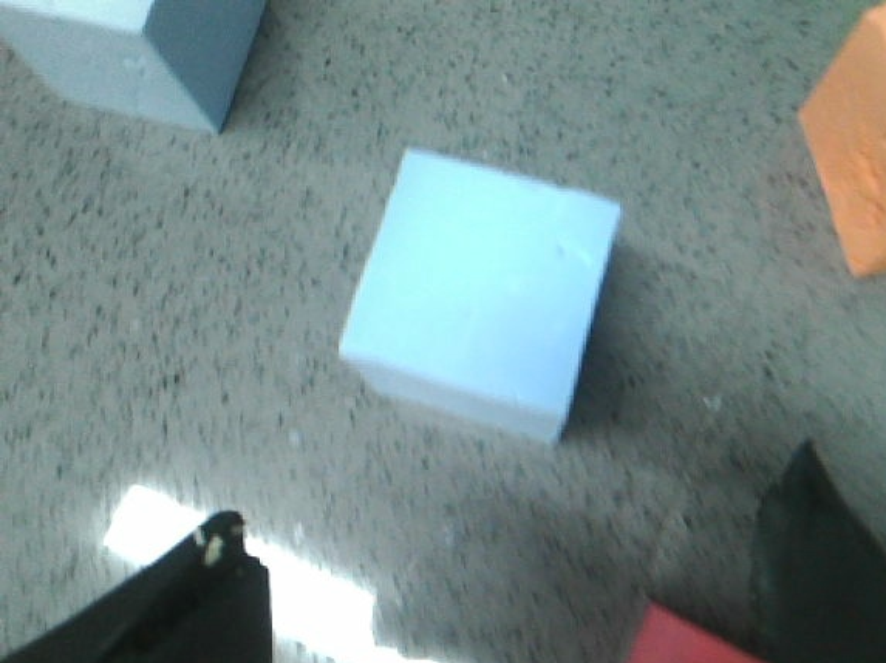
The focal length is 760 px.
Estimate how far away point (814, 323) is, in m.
0.255
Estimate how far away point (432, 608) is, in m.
0.237
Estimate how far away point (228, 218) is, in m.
0.268
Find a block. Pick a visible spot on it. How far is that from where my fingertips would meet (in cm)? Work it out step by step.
Where the fingertips would meet: pixel (509, 561), depth ≈ 11.7 cm
Block: pixel (472, 309), depth ≈ 19.9 cm
Forward = object depth − fingertip depth = 19.9 − 11.7 = 8.2 cm
Right of the fingertips ≈ -0.8 cm
Down from the fingertips ≈ -4.3 cm
Total distance = √(forward² + right² + down²) = √(8.2² + (-0.8)² + (-4.3)²) = 9.3 cm
